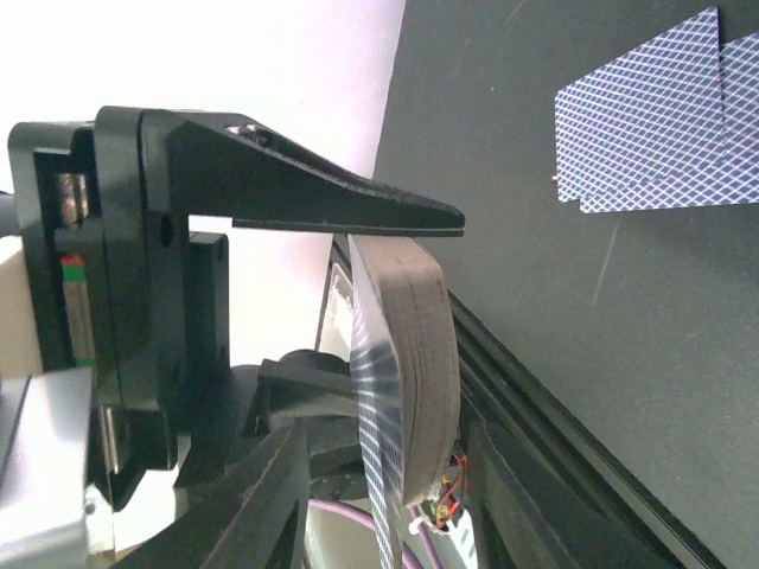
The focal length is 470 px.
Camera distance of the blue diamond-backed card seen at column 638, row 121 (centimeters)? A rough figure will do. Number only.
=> 21
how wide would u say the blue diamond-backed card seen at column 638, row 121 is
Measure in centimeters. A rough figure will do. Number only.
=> 8
